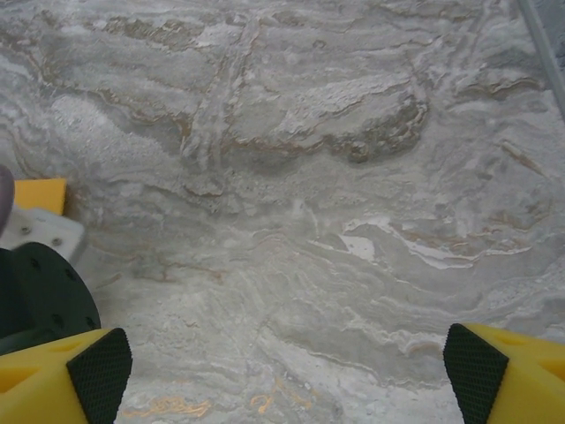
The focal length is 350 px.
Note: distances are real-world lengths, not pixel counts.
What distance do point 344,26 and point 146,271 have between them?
34.6 centimetres

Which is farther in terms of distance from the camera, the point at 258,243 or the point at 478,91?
the point at 478,91

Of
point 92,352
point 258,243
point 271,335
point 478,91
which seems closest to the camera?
point 92,352

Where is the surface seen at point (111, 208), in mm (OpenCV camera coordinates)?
(-174, -4, 347)

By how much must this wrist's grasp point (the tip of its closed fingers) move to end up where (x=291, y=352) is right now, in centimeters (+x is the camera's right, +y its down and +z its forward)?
(0.6, 8.7, 20.7)

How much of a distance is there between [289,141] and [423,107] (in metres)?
0.146

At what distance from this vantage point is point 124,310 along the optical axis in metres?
0.317

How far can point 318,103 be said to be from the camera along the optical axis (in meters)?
0.369

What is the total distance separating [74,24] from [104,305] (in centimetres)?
34.3

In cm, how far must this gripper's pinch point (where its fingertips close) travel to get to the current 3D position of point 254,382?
23.1

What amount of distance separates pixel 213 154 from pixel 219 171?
21mm

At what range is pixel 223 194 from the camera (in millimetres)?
345

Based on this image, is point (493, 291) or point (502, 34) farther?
point (502, 34)

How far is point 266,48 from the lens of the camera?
393 millimetres

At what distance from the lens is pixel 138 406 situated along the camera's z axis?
294 mm

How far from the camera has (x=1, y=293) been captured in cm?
11.8

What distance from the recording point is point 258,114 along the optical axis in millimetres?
369

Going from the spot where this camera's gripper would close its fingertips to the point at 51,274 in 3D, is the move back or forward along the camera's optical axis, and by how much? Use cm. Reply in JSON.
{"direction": "forward", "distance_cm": 5.8}

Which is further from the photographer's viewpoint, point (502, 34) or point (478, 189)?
point (502, 34)

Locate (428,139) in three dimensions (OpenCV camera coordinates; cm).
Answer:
(14.8, -7.5, 35.0)

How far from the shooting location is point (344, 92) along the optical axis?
371 millimetres

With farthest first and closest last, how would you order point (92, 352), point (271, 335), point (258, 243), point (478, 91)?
1. point (478, 91)
2. point (258, 243)
3. point (271, 335)
4. point (92, 352)

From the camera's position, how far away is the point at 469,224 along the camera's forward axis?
1.061ft

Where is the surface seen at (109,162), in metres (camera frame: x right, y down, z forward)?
(-0.184, -0.053, 0.362)

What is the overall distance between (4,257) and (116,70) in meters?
0.335

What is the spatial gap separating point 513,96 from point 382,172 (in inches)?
6.56

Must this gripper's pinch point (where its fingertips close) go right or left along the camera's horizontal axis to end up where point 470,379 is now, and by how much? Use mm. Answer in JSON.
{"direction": "right", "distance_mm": 44}
